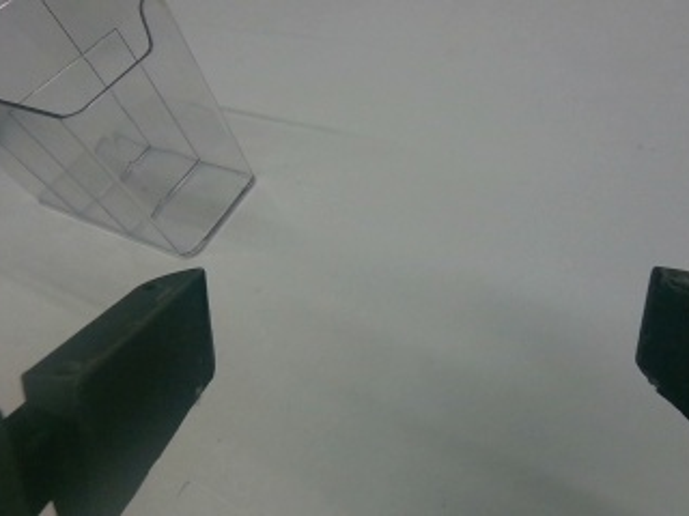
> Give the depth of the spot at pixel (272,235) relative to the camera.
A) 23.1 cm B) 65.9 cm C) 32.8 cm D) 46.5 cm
A)
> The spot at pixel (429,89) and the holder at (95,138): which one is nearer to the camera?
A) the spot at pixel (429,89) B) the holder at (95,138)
B)
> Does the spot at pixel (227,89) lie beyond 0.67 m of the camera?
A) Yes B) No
B)
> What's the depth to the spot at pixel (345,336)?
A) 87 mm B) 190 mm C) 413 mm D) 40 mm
B)
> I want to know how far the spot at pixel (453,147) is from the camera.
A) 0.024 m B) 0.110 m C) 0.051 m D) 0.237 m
D)
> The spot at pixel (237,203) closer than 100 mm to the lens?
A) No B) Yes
A)
